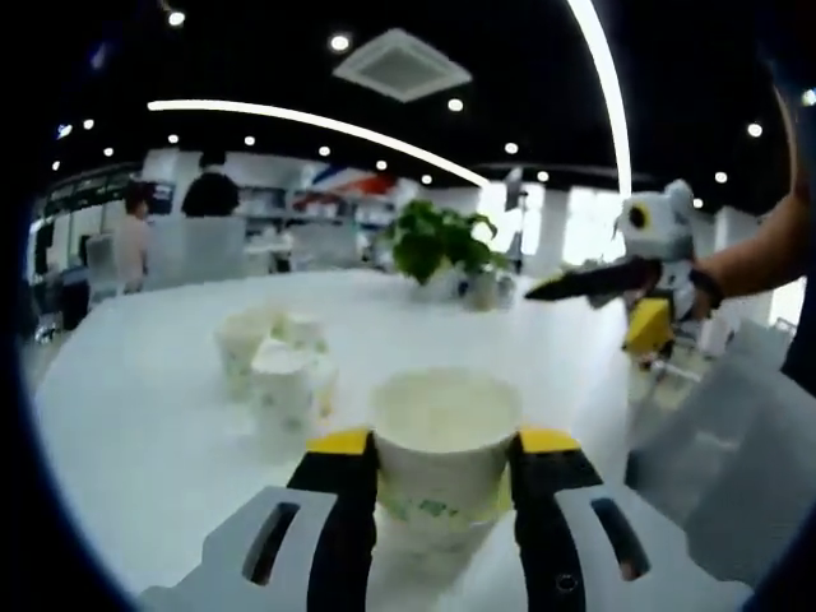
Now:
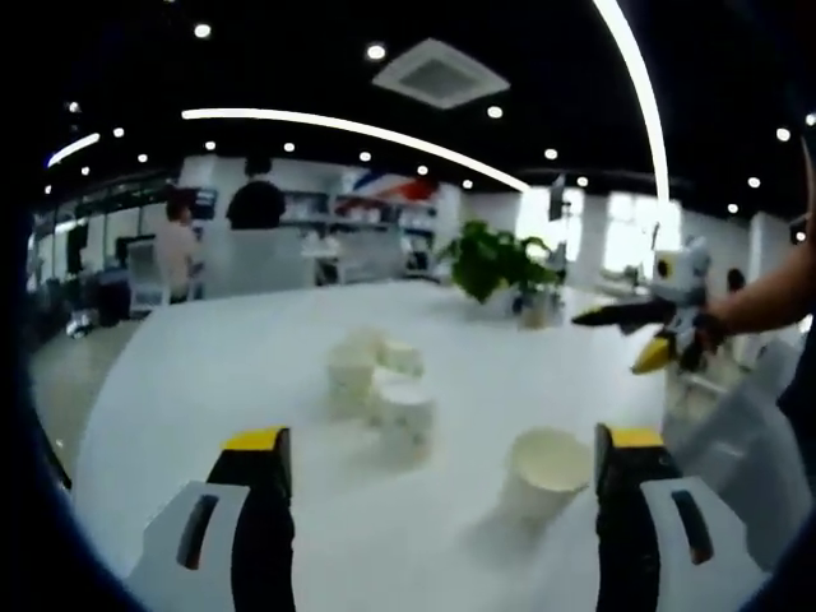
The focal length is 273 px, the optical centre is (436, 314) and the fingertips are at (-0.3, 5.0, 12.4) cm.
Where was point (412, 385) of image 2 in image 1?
[294, 355]
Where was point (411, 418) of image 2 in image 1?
[279, 396]
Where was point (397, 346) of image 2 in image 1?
[300, 318]
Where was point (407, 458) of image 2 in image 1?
[278, 447]
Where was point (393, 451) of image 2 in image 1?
[265, 438]
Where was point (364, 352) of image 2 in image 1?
[258, 323]
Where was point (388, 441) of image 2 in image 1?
[262, 424]
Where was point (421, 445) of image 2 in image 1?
[298, 432]
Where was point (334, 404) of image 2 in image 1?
[228, 382]
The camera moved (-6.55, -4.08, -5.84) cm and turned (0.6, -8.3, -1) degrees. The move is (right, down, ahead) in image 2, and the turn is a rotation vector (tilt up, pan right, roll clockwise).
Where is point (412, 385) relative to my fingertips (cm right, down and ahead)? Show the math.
Match in image 1: (294, 355)
Lens distortion: too large to triangulate
Depth ≈ 27.9 cm
Right of the camera ≈ -2.5 cm
Down from the camera ≈ 7.5 cm
Offset = (right, down, depth) - fingertips = (-2.5, 7.5, 27.9) - (-0.3, 5.0, 12.4) = (-2.2, 2.5, 15.5) cm
Between the fingers? no
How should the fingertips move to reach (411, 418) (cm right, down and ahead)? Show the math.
Match in image 1: (279, 396)
Lens distortion: too large to triangulate
Depth ≈ 24.4 cm
Right of the camera ≈ -2.4 cm
Down from the camera ≈ 9.9 cm
Offset = (right, down, depth) - fingertips = (-2.4, 9.9, 24.4) - (-0.3, 5.0, 12.4) = (-2.1, 4.9, 12.0) cm
Between the fingers? no
